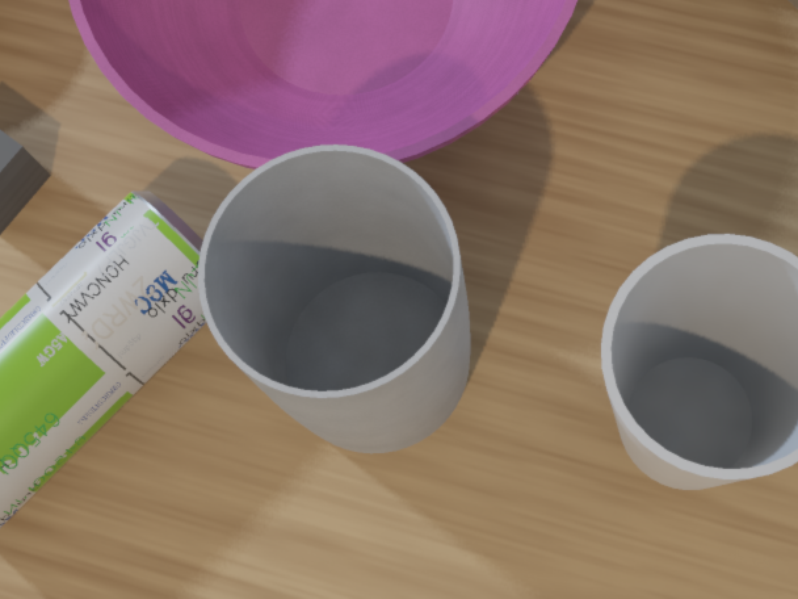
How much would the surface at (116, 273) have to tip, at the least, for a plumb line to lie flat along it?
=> 87°
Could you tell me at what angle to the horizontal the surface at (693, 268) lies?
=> 84°
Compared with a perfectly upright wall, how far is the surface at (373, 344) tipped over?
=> 90°
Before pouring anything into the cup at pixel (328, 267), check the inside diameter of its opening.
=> 2.9 inches
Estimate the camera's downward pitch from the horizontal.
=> 74°
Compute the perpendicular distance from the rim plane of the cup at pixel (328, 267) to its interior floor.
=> 4.7 inches
